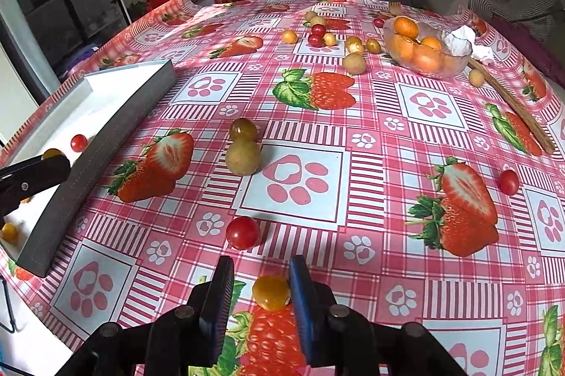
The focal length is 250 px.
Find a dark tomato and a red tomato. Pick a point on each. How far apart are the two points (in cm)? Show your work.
Dark tomato: pixel (242, 129), depth ≈ 19.3 cm
Red tomato: pixel (242, 232), depth ≈ 14.3 cm
Gap in the image plane ≈ 7.3 cm
Depth gap = 19.3 - 14.3 = 5.0 cm
Total distance = sqrt(gap in the image plane^2 + depth gap^2) = sqrt(7.3^2 + 5.0^2) = 8.8 cm
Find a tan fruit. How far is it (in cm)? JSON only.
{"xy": [242, 160], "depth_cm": 17.1}
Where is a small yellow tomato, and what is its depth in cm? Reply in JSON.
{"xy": [271, 293], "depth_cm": 12.2}
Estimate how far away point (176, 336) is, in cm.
6.4
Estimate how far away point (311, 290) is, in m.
0.09
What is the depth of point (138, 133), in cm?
24.7
